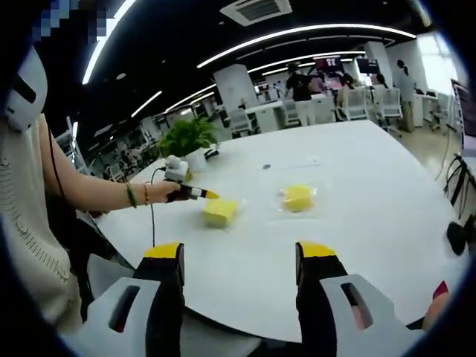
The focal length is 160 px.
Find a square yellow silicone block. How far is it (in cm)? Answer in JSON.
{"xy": [219, 212], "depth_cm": 44.6}
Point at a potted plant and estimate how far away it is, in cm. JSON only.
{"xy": [186, 141], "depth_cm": 76.3}
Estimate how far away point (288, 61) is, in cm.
461.5
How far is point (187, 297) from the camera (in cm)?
26.0
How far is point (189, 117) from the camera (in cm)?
506.5
